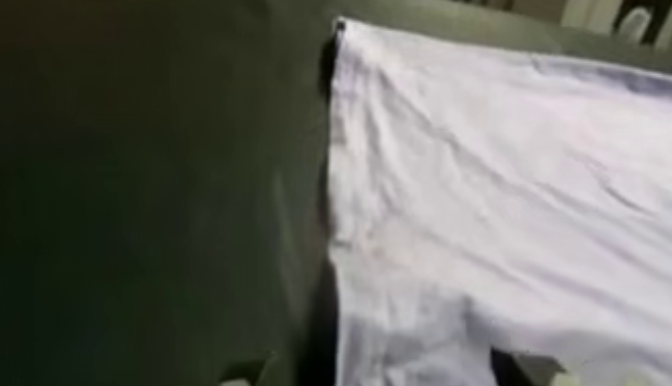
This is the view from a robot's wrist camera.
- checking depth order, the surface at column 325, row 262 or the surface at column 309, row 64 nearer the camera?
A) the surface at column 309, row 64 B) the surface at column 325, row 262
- B
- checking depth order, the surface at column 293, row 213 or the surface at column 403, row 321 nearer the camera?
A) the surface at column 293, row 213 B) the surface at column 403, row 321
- B
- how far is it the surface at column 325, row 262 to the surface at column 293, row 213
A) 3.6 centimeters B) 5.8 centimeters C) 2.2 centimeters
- A
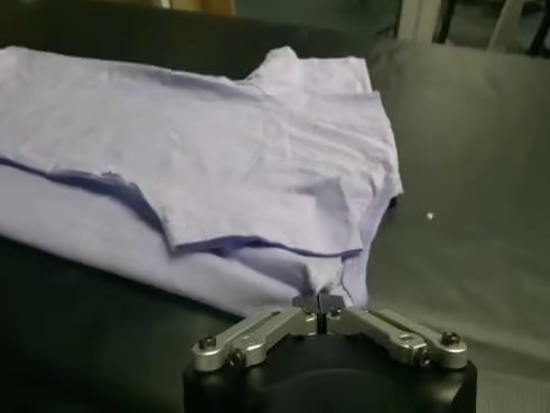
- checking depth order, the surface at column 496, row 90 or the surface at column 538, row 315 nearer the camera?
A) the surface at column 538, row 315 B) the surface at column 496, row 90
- A
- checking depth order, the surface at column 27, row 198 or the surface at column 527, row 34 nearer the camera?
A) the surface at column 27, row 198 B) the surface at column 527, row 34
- A
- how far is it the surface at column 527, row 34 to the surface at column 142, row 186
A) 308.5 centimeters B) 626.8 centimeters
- A
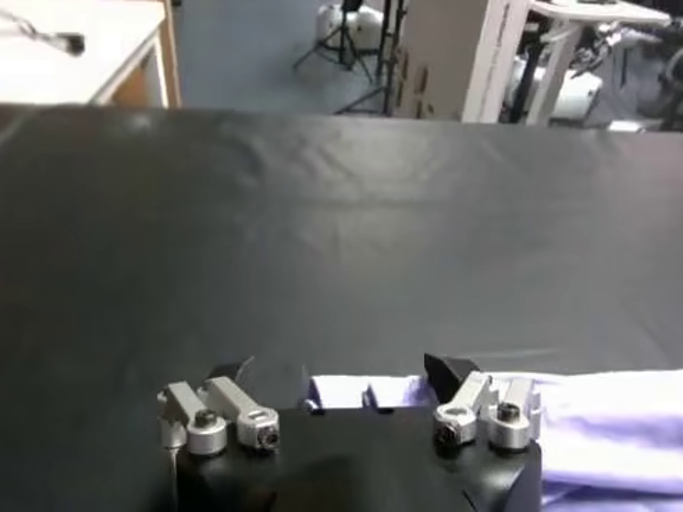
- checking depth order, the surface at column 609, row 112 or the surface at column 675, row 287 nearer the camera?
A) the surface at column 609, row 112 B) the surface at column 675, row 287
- B
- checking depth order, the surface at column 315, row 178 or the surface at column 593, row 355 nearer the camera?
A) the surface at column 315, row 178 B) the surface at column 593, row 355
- B
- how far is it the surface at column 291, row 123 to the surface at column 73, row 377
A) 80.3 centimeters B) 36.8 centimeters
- B
